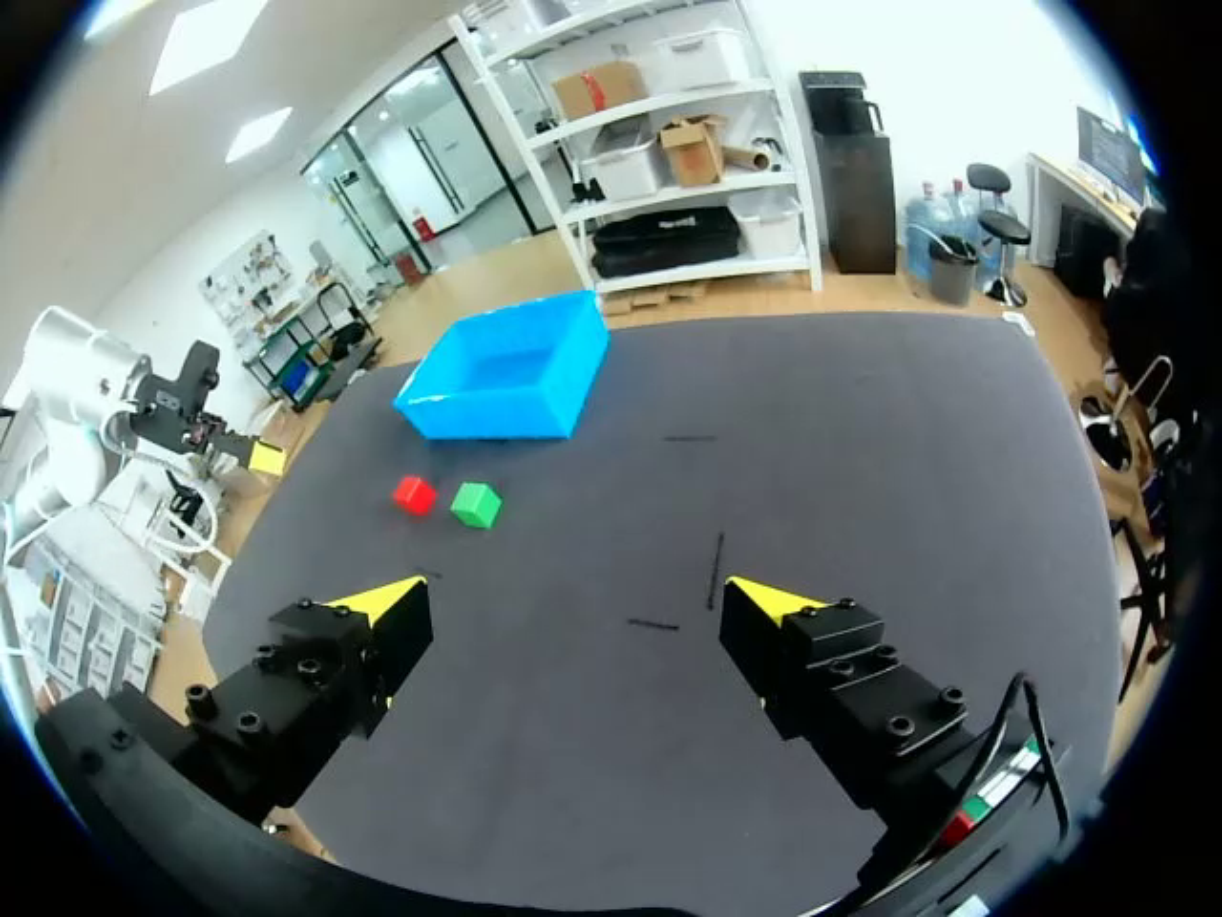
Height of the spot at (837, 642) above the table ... 17.9 cm.
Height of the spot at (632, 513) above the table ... 0.0 cm.
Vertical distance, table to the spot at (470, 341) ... 4.4 cm.
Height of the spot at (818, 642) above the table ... 18.2 cm.
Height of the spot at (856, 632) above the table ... 17.8 cm.
